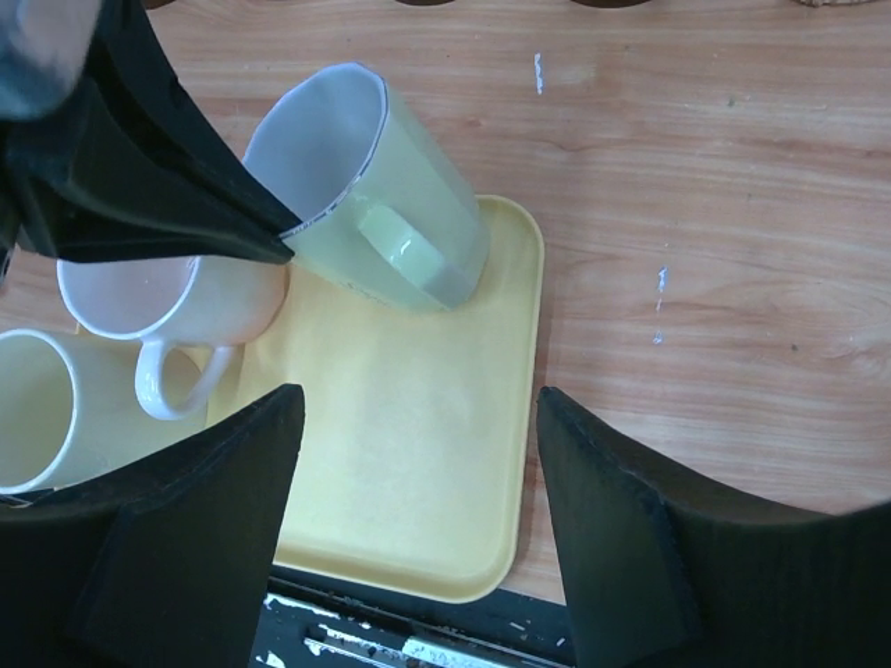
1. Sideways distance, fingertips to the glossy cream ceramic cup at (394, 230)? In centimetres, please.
left 1.1 centimetres
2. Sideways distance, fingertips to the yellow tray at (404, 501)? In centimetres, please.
left 1.5 centimetres
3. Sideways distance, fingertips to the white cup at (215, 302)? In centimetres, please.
left 11.4 centimetres
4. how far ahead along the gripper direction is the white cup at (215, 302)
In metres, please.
0.116 metres
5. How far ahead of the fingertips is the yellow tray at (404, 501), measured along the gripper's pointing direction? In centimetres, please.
4.2 centimetres
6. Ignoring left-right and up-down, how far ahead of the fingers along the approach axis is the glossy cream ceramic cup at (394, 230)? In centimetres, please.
7.3 centimetres
